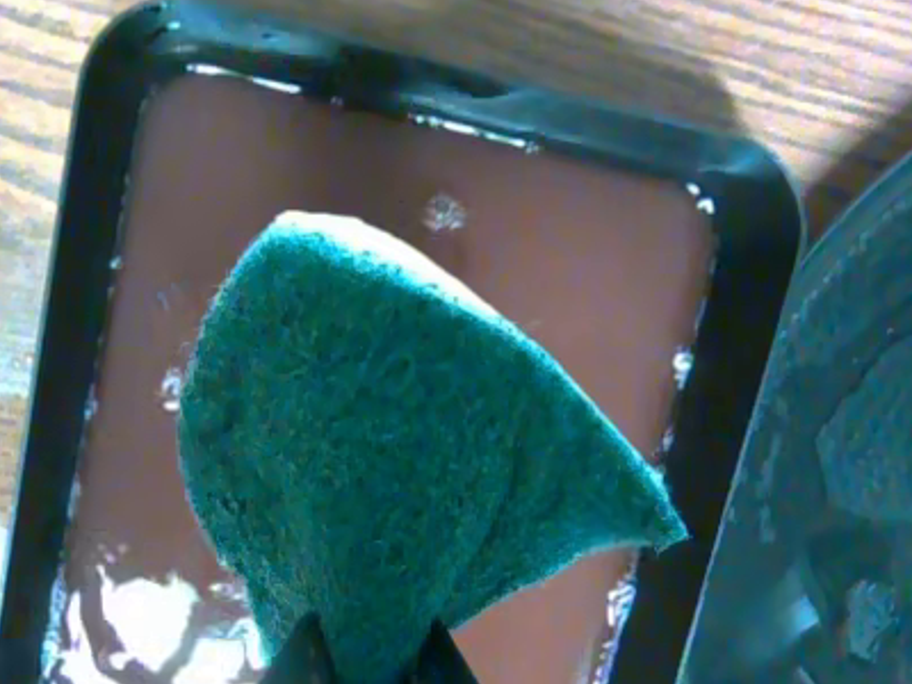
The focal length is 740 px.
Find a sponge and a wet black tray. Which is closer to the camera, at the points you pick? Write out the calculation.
Sponge: at (411, 470), depth ≈ 8.4 cm
Wet black tray: at (176, 35), depth ≈ 19.7 cm
Depths: 8.4 < 19.7
Closer to the camera: sponge
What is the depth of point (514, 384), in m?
0.09
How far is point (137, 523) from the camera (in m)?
0.23
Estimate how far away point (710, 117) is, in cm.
22.9
